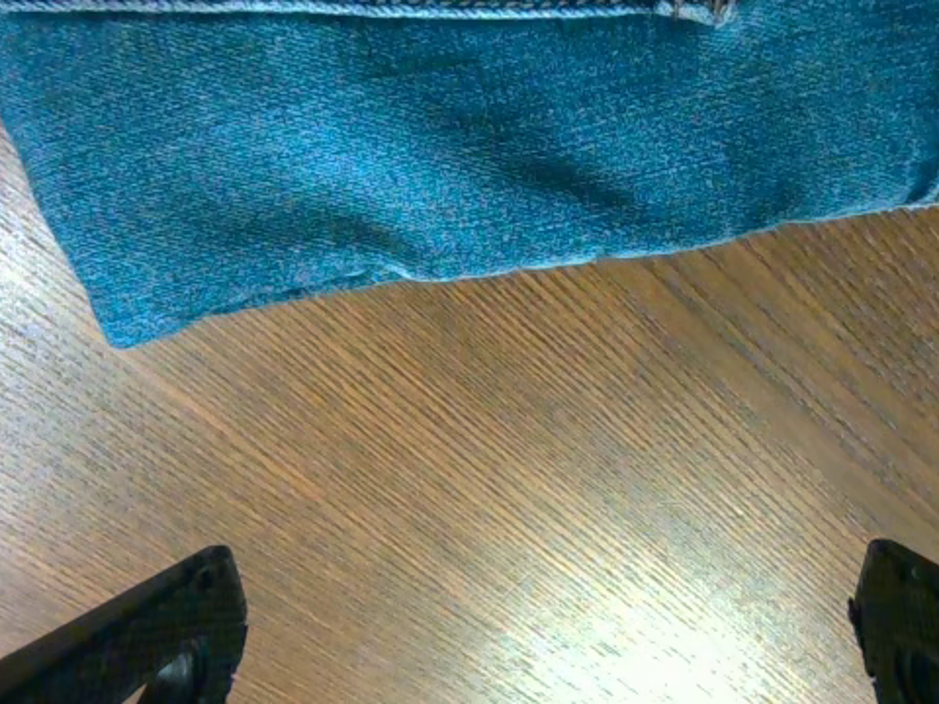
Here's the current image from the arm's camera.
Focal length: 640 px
The approach depth from the fingertips to the jeans located at [286, 149] is about 4.7 cm.
Laterally, the jeans located at [286, 149] lie away from the gripper tips by 4.7 cm left.
In gripper coordinates, the vertical delta from the gripper's pointing axis to the jeans located at [286, 149] is 5.5 cm up.
